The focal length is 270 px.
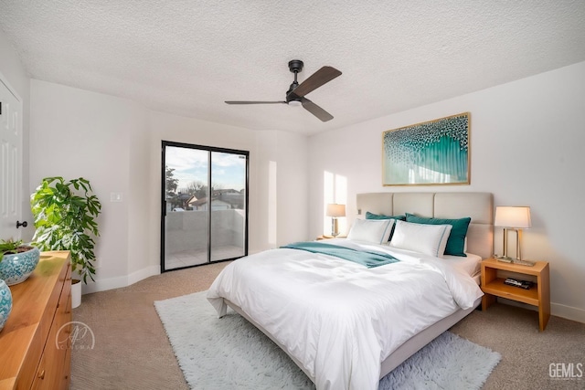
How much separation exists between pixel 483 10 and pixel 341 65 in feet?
3.76

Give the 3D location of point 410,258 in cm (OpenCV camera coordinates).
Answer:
(114, 62, 256)

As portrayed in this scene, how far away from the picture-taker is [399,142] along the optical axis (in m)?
3.97

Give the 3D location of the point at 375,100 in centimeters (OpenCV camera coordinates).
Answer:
(110, -127, 353)

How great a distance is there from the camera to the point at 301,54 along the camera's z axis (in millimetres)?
2410

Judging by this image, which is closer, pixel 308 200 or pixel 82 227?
pixel 82 227

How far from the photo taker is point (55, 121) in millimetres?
3131

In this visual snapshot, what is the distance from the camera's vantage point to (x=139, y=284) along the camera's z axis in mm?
3658

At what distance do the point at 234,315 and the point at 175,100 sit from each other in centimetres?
287

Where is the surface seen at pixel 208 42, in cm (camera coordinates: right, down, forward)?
(-71, -130, 225)

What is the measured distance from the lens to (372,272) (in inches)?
87.2

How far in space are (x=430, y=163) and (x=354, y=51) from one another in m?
2.04

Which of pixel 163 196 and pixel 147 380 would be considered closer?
pixel 147 380

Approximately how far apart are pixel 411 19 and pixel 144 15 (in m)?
1.96

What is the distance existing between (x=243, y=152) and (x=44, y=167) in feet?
9.27

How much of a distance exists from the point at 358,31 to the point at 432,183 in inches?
92.8

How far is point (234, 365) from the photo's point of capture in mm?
1971

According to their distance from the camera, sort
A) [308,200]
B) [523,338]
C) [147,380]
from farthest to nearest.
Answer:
1. [308,200]
2. [523,338]
3. [147,380]

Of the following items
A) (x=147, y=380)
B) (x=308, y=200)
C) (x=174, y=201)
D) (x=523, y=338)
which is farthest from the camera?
(x=308, y=200)

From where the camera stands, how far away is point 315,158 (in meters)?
5.49

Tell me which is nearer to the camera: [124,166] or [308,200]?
[124,166]

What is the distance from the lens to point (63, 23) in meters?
2.03

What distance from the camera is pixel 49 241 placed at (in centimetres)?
274
